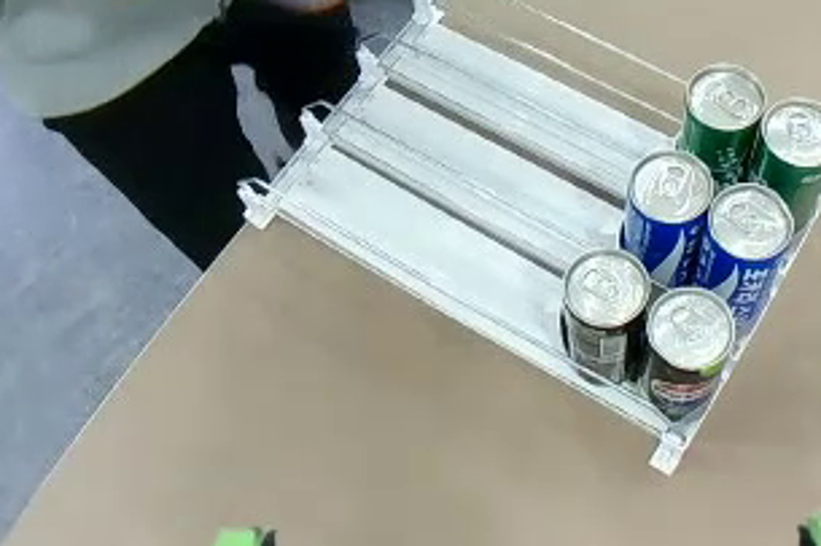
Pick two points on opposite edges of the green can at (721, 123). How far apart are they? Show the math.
Physical size ≈ 4.6 cm
Endpoints: (685, 118), (757, 129)
Size in the image = √((757 − 685)² + (129 − 118)²) = 73 px
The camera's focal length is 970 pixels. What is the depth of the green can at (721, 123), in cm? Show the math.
Depth = focal length × physical size ÷ size in the image = 970 × 4.6 ÷ 73 = 61.1 cm
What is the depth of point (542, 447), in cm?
65.5
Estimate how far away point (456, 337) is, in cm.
69.2
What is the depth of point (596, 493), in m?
0.64
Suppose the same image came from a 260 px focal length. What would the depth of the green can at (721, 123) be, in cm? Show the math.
Depth = focal length × physical size ÷ size in the image = 260 × 4.6 ÷ 73 = 16.4 cm
